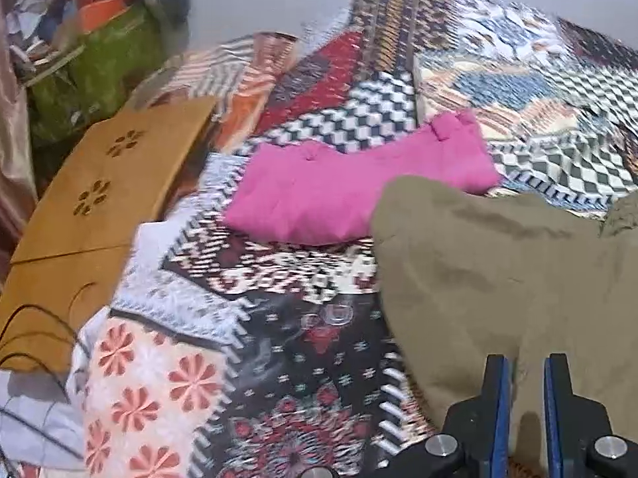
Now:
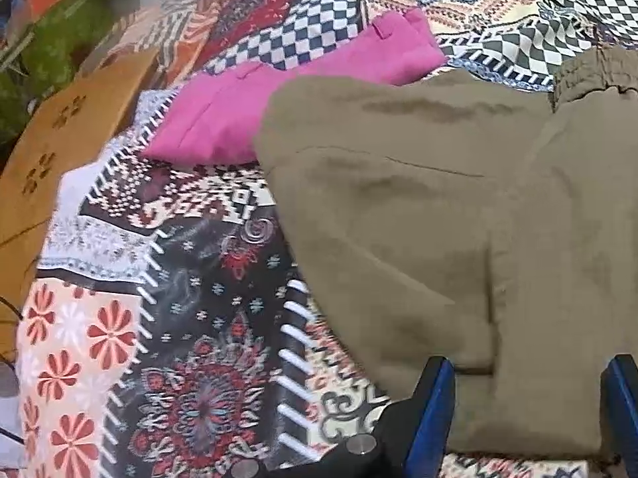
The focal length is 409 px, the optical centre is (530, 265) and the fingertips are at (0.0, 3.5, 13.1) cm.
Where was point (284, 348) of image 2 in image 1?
[384, 420]
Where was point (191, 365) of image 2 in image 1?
[278, 420]
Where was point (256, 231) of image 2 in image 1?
[337, 315]
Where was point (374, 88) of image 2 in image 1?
[455, 195]
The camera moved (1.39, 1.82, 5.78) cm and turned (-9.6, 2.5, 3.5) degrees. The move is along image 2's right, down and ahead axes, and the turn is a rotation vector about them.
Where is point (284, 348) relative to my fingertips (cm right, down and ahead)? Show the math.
In image 1: (384, 420)
Lens distortion: too large to triangulate
Depth ≈ 12.3 cm
Right of the camera ≈ -8.7 cm
Down from the camera ≈ 2.9 cm
From the fingertips = (right, down, depth) − fingertips = (-8.7, 2.9, 12.3) − (0.0, 3.5, 13.1) = (-8.7, -0.6, -0.8) cm
Would closing now pinch that exact spot? no
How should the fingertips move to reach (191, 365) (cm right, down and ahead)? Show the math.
In image 1: (278, 420)
Lens distortion: too large to triangulate
Depth ≈ 14.4 cm
Right of the camera ≈ -16.6 cm
Down from the camera ≈ 4.9 cm
From the fingertips = (right, down, depth) − fingertips = (-16.6, 4.9, 14.4) − (0.0, 3.5, 13.1) = (-16.6, 1.4, 1.3) cm
Would closing now pinch that exact spot? no
